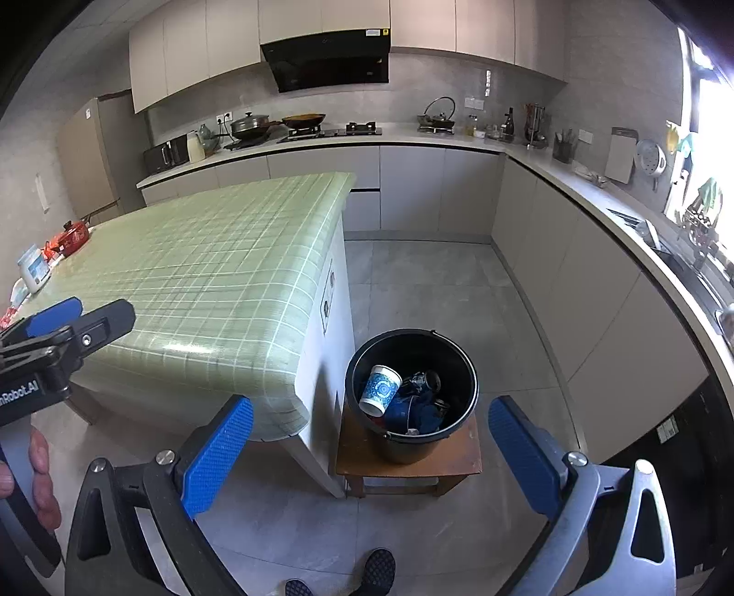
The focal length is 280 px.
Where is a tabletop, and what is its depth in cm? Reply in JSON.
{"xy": [206, 256], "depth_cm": 43.0}
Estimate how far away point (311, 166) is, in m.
1.631
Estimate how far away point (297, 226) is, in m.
0.474
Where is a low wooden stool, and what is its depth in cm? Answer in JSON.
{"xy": [457, 457], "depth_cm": 58.6}
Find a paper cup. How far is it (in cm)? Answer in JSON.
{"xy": [379, 389], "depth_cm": 51.7}
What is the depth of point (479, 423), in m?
1.044
